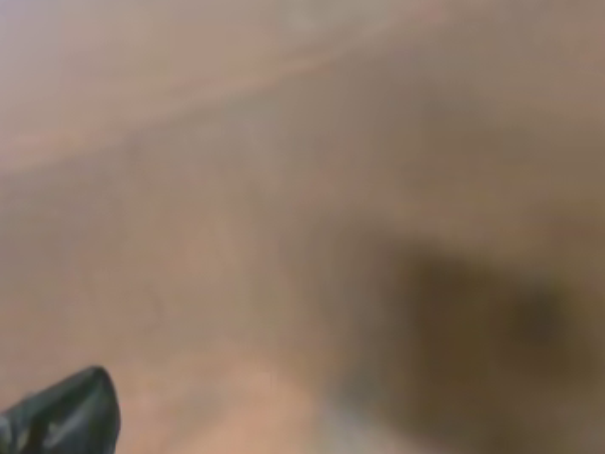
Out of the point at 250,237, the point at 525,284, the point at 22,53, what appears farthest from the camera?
the point at 22,53

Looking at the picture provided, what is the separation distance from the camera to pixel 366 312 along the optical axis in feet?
0.83

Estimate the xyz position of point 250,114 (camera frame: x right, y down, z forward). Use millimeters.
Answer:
(-29, -67, 334)

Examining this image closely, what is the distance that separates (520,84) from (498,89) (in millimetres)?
12

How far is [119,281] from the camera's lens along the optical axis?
0.31 meters

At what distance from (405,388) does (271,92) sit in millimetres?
193

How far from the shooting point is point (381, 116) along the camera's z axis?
30.3 centimetres

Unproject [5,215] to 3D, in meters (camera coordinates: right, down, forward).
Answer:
(-0.174, -0.007, 0.354)

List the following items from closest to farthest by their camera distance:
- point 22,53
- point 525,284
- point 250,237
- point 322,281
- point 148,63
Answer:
point 525,284, point 322,281, point 250,237, point 148,63, point 22,53

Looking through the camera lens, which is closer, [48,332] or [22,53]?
[48,332]

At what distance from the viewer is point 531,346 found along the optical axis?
22.3cm

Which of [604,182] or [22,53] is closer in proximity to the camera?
[604,182]

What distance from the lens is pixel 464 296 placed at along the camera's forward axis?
0.24 m

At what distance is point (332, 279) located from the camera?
26.7 centimetres

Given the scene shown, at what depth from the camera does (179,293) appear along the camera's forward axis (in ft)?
0.95

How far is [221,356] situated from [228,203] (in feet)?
0.28

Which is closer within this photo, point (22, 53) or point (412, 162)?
point (412, 162)

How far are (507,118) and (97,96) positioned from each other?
0.26m

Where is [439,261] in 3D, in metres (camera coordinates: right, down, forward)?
(0.065, 0.016, 0.253)

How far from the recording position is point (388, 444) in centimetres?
22.4

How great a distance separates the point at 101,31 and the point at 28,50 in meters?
0.06

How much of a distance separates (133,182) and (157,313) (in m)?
0.09

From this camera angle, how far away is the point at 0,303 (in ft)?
1.06
